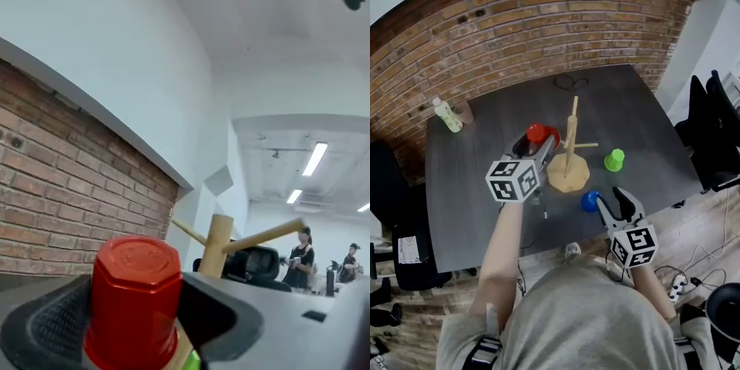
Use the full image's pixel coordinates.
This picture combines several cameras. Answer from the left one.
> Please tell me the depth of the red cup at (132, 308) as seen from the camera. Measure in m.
0.068
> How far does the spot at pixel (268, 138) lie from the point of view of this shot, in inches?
113.6
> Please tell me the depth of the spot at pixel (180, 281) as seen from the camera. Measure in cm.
8.9
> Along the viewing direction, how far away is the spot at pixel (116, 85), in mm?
513
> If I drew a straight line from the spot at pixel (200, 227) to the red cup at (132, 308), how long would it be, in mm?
1179
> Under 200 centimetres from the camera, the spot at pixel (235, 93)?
Yes
